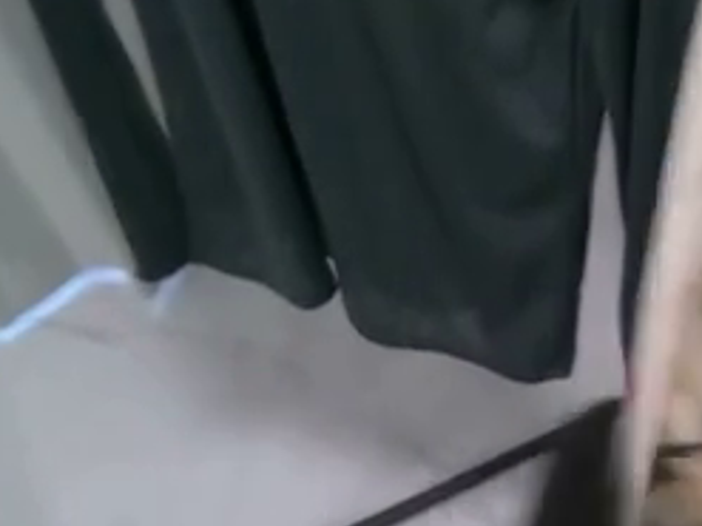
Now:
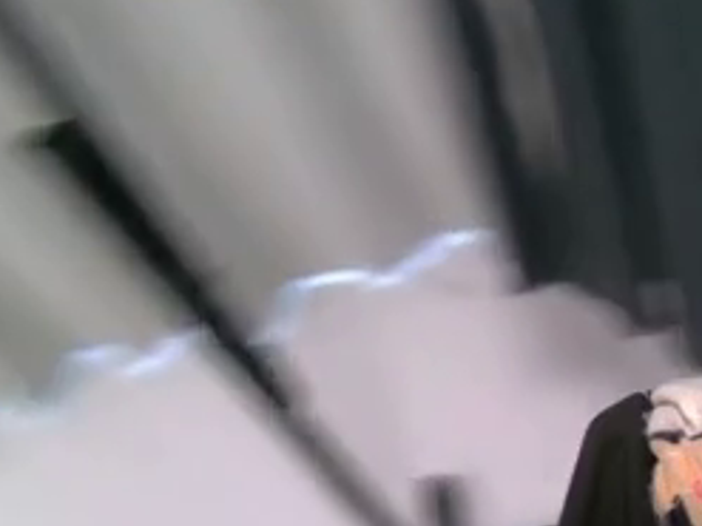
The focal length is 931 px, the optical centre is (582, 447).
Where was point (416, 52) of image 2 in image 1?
[1, 40]
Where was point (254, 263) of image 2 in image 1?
out of view
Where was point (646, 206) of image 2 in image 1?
[288, 99]
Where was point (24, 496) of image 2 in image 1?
out of view
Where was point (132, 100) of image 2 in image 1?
out of view
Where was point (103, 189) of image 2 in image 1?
out of view
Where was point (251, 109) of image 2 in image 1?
out of view
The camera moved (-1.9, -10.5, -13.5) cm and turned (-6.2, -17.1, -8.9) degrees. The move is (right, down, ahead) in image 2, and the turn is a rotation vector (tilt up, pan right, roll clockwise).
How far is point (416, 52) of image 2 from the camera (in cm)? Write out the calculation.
Match in image 1: (1, 40)
Lens distortion: too large to triangulate
Estimated depth ≈ 118.6 cm
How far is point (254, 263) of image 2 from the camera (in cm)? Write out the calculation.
Match in image 1: out of view, so can't triangulate
Estimated depth ≈ 139.9 cm
